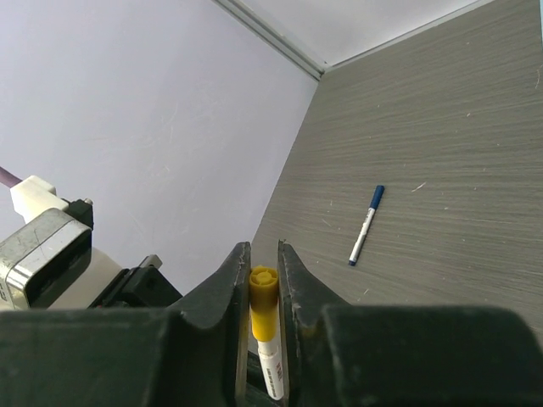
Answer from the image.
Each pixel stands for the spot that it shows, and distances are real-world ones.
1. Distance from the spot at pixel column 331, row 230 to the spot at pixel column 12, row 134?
64.2 cm
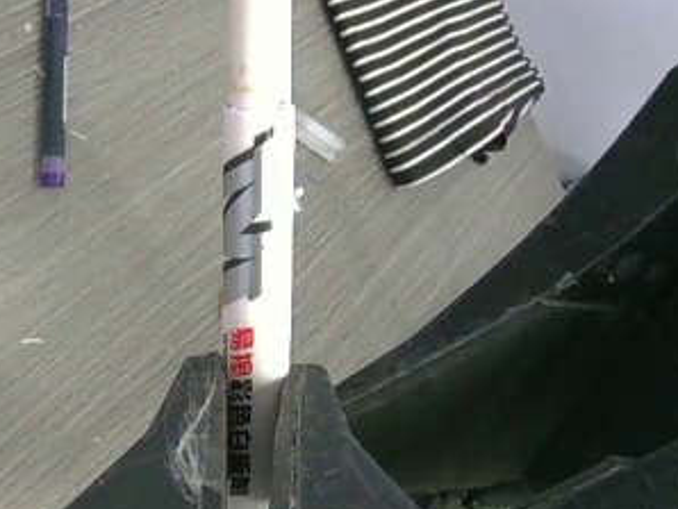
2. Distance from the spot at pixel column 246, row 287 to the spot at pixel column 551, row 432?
10.7 cm
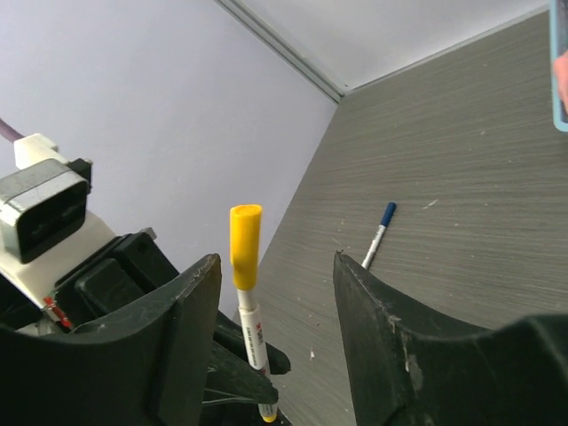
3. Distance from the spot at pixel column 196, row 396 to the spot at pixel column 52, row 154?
16.5 cm
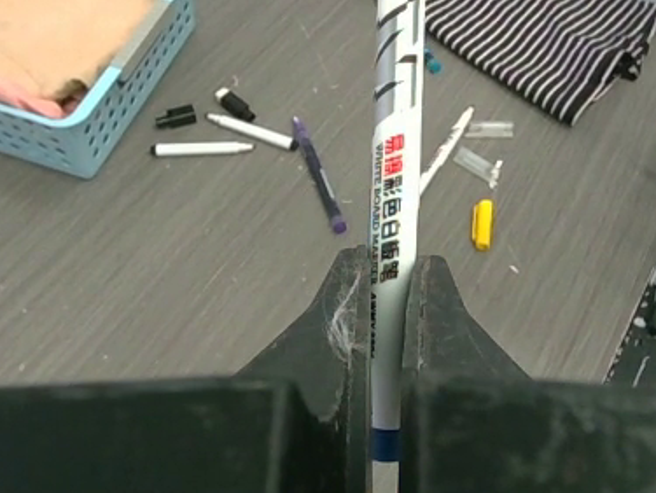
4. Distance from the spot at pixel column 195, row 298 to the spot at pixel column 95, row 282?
7.4 cm
